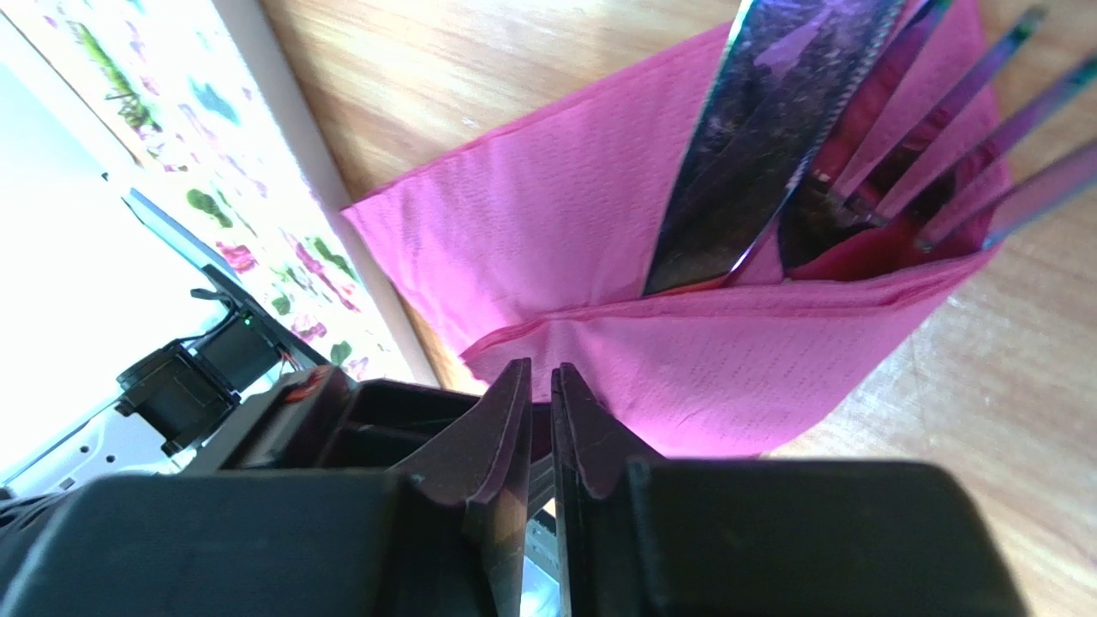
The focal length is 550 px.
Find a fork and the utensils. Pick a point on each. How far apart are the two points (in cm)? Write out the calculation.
Fork: pixel (830, 212), depth: about 9.4 cm
Utensils: pixel (774, 129), depth: about 8.9 cm
Difference across the image: about 1.7 cm
Depth difference = 9.4 - 8.9 = 0.5 cm
Total distance = sqrt(difference across the image^2 + depth difference^2) = sqrt(1.7^2 + 0.5^2) = 1.8 cm
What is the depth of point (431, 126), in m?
0.155
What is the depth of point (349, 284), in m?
0.288
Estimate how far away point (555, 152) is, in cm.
12.9
